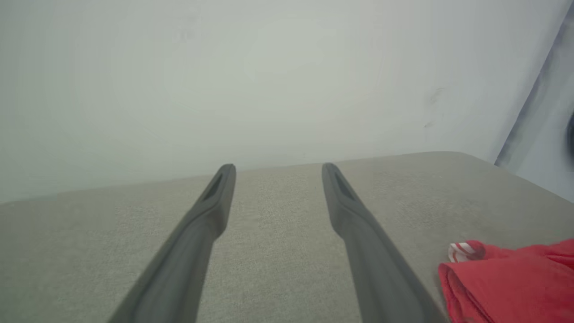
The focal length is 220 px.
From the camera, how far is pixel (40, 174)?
~19.2 inches
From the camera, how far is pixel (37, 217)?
~12.2 inches
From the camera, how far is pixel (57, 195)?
~14.3 inches
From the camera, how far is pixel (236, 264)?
~9.7 inches
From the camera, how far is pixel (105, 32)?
~16.2 inches
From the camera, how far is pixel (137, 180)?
~21.8 inches
